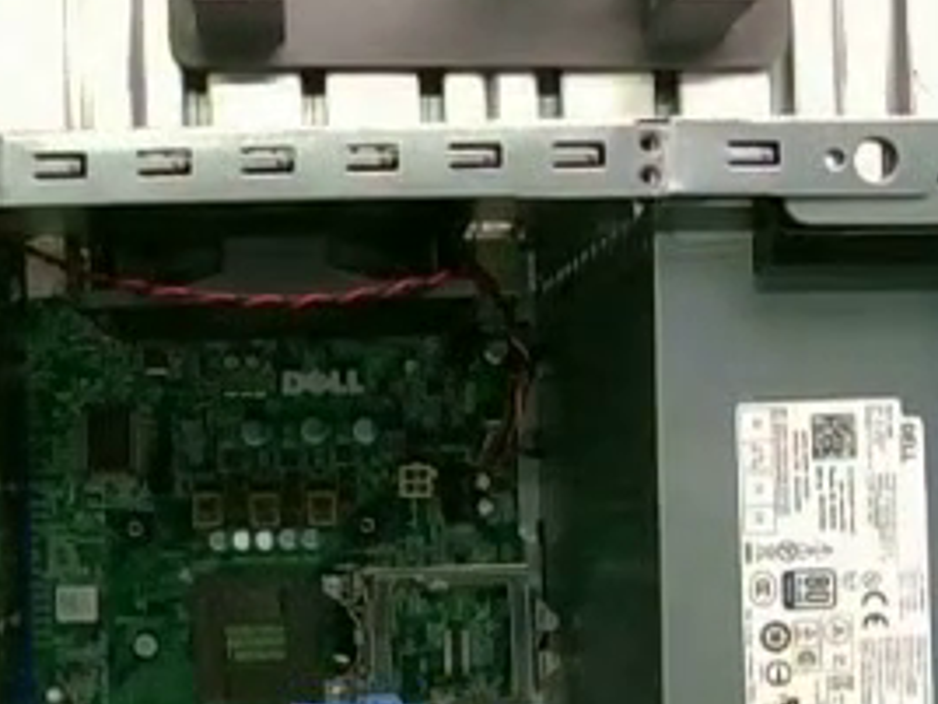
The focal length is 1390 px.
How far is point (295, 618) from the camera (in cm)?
44.9
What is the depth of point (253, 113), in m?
0.463
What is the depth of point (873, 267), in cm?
31.0
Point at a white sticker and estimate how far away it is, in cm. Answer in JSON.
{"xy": [838, 593], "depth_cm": 31.0}
